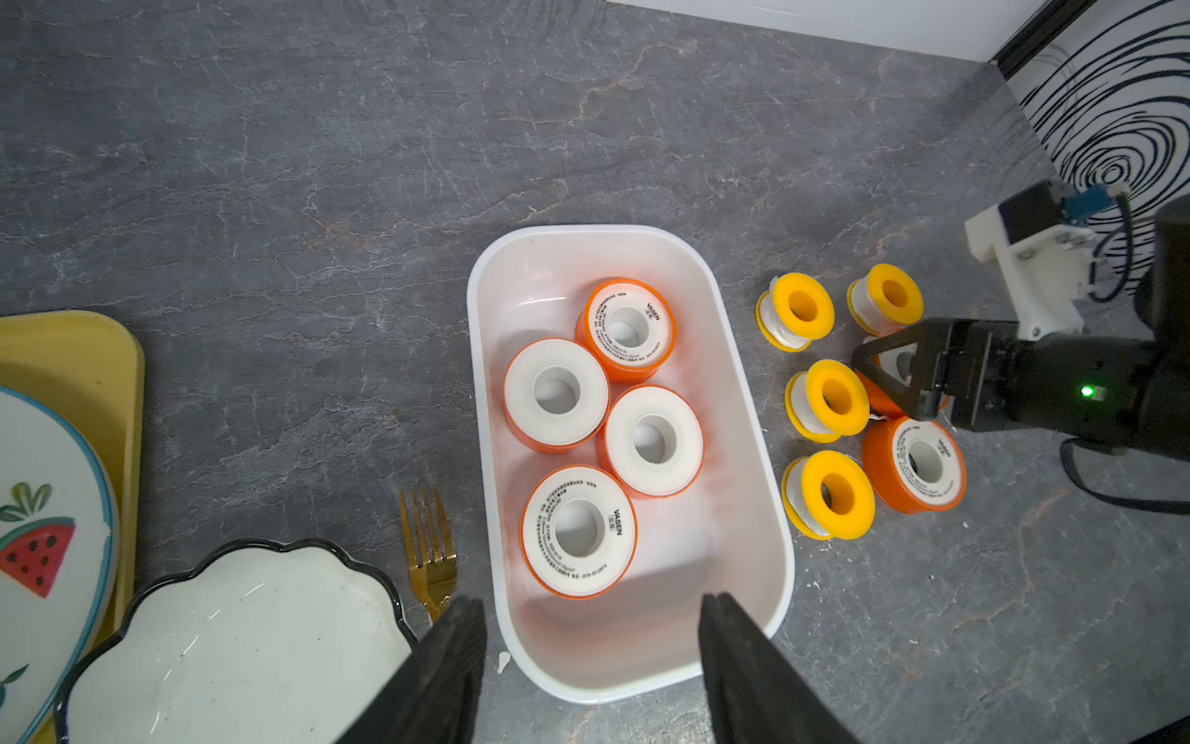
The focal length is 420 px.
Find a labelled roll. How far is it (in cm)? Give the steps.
Pixel: (580, 515)
Endpoints: (520, 532), (636, 532)
Size in pixels = 636 - 520 = 116 px
Actual size ≈ 7.0 cm
Distance = focal length · actual size / size in pixels = 420 · 7.0 / 116 = 25.3 cm
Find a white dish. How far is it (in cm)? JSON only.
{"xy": [609, 646], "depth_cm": 23.8}
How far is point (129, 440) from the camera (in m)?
0.227
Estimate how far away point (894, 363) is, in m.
0.329
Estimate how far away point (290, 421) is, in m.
0.259
